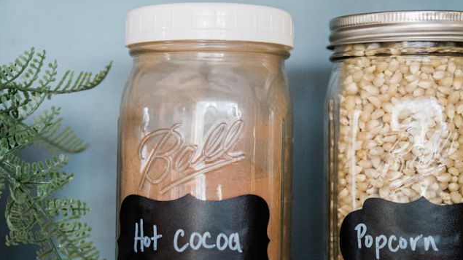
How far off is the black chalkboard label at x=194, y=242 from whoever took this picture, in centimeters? 59.0 cm
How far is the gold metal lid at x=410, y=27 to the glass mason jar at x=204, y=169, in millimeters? 140 mm
